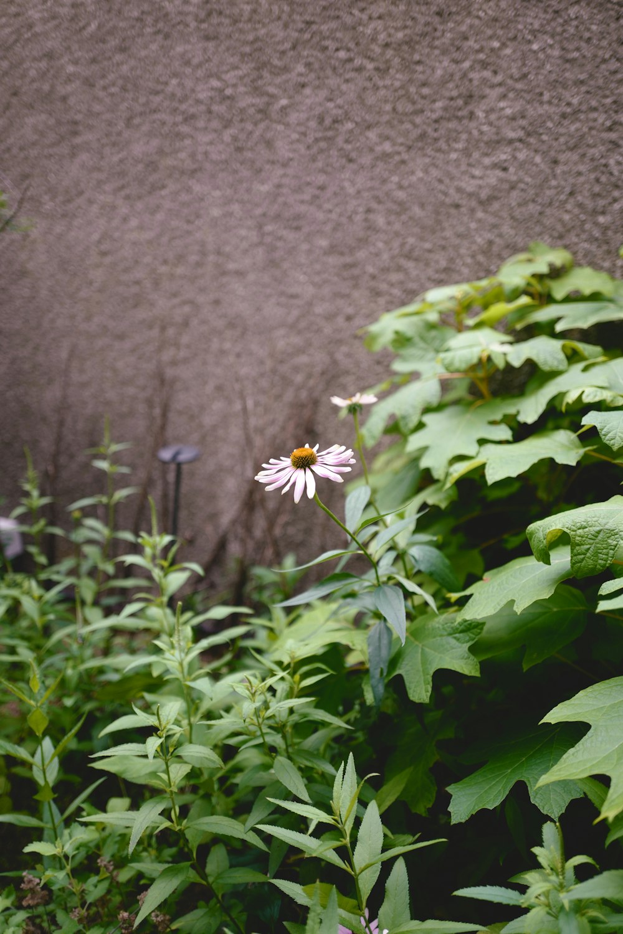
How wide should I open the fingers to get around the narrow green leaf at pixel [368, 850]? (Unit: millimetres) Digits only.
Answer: 18
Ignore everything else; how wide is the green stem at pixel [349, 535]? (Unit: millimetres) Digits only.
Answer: 4
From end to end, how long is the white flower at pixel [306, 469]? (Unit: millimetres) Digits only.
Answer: 83
